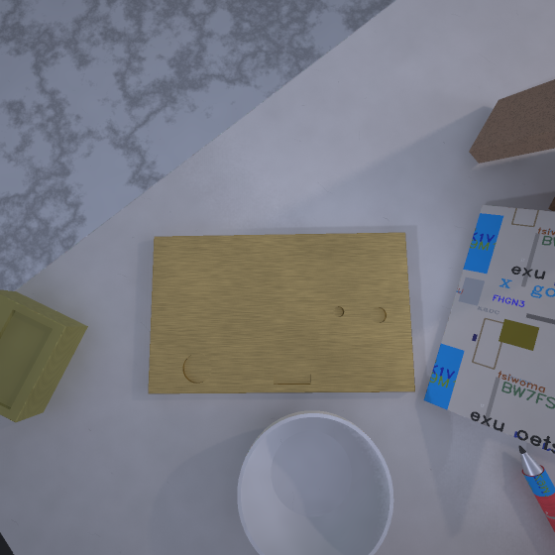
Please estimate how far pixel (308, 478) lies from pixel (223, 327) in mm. 128
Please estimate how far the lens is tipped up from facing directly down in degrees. 8
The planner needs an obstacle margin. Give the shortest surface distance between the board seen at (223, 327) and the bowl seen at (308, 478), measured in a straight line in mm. 15
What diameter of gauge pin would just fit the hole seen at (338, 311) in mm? 8
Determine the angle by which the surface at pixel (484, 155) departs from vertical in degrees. 0
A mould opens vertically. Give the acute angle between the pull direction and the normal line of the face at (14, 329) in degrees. 0
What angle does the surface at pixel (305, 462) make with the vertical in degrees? 90
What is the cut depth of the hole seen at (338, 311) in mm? 6
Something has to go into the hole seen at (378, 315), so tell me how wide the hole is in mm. 12
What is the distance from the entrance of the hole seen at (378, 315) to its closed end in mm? 4
